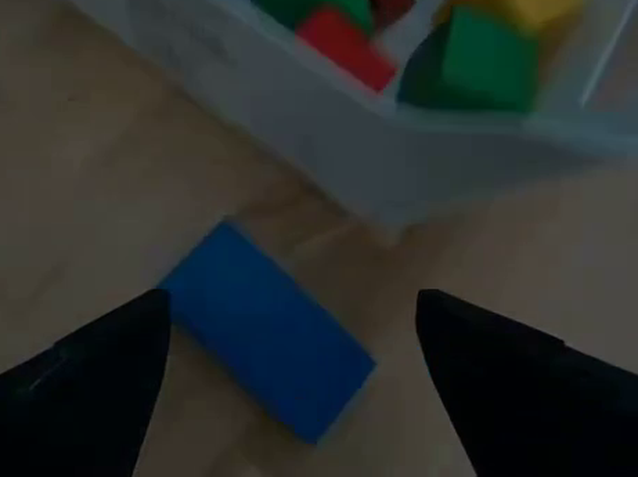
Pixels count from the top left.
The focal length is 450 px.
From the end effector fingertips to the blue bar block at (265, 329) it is 0.02 metres.
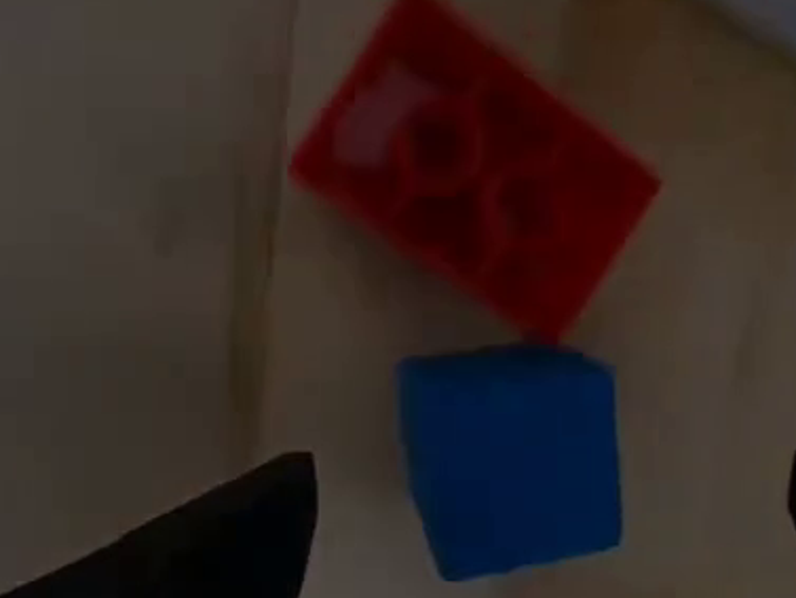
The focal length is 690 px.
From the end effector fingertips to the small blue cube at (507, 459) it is 0.01 metres.
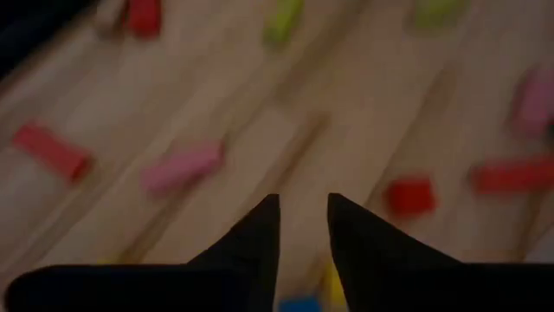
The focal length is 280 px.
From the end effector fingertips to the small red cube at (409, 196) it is 0.16 metres.
